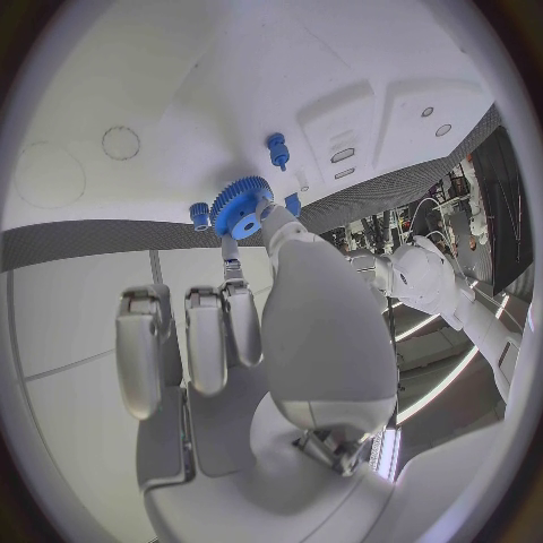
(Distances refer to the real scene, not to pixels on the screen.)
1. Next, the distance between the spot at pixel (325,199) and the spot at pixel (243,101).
9.1 in
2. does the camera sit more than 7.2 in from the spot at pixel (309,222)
Yep
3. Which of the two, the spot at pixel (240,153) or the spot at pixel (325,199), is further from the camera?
The spot at pixel (325,199)
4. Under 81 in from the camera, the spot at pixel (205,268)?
Yep
